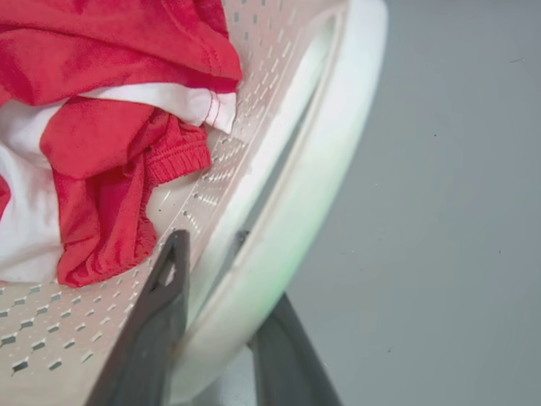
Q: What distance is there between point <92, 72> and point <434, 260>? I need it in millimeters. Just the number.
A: 430
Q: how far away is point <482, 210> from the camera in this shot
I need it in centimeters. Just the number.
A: 48.7
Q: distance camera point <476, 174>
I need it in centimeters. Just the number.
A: 49.0
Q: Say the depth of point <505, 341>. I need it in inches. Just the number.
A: 18.5
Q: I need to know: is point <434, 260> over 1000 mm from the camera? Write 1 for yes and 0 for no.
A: 0
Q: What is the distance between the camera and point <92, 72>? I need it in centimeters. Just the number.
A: 16.4
